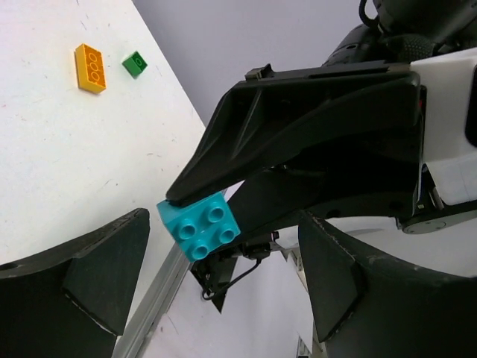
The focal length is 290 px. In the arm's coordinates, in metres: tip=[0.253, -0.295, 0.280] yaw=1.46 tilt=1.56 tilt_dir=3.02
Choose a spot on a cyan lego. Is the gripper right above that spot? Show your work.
Cyan lego: at (201, 227)
Going straight down, the gripper lands at: (222, 214)
Error right in the picture ≈ -0.005 m
Error up in the picture ≈ -0.007 m
Picture right, in the arm's axes = (cos(yaw), sin(yaw)) = (cos(1.46), sin(1.46)) = (0.111, 0.994)
Picture up, in the arm's axes = (-sin(yaw), cos(yaw)) = (-0.994, 0.111)
Move = error right * picture right + error up * picture up = -0.005 * (0.111, 0.994) + (-0.007) * (-0.994, 0.111) = (0.006, -0.006) m
New position = tip + move = (0.253, -0.295) + (0.006, -0.006) = (0.259, -0.301) m
Distance to move = sqrt(0.006^2 + (-0.006)^2) = 0.008 m
Lined up (within 0.02 m)? 0.008 < 0.02, so yes
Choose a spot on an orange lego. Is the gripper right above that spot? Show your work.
Orange lego: at (90, 68)
Going straight down, the gripper lands at: (222, 214)
Error right in the picture ≈ -0.020 m
Error up in the picture ≈ 0.318 m
Picture right, in the arm's axes = (cos(yaw), sin(yaw)) = (cos(1.46), sin(1.46)) = (0.111, 0.994)
Picture up, in the arm's axes = (-sin(yaw), cos(yaw)) = (-0.994, 0.111)
Move = error right * picture right + error up * picture up = -0.020 * (0.111, 0.994) + 0.318 * (-0.994, 0.111) = (-0.318, 0.015) m
New position = tip + move = (0.253, -0.295) + (-0.318, 0.015) = (-0.065, -0.280) m
Distance to move = sqrt((-0.318)^2 + 0.015^2) = 0.318 m
Lined up (within 0.02 m)? 0.318 >= 0.02, so no
